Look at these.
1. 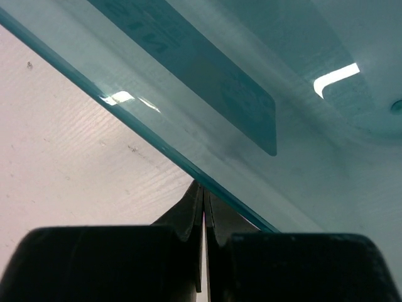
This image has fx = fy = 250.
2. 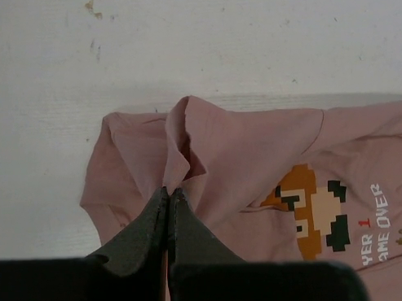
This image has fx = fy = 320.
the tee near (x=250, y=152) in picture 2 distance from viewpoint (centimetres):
28.1
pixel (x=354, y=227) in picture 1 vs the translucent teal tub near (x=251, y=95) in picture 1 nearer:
translucent teal tub near (x=251, y=95) in picture 1
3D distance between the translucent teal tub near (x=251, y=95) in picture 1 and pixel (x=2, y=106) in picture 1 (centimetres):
16.7
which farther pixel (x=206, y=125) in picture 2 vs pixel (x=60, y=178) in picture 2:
pixel (x=60, y=178) in picture 2
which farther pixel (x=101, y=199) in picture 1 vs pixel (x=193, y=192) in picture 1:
pixel (x=101, y=199) in picture 1
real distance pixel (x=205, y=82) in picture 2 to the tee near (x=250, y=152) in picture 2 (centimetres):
10.3
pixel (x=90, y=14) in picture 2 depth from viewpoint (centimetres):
32.1
